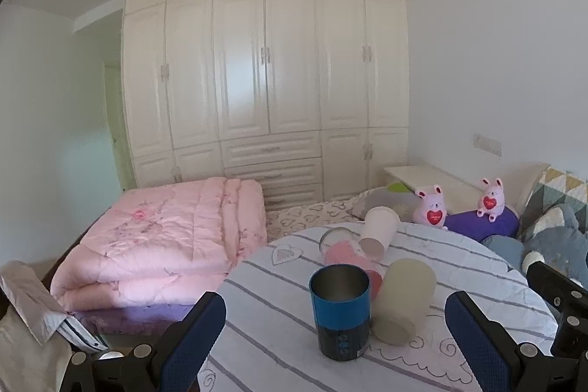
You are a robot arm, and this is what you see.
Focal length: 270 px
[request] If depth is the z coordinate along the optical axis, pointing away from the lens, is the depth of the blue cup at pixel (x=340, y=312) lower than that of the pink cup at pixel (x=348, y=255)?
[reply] yes
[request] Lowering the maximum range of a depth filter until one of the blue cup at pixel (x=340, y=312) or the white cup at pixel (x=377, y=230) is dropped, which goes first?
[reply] the white cup
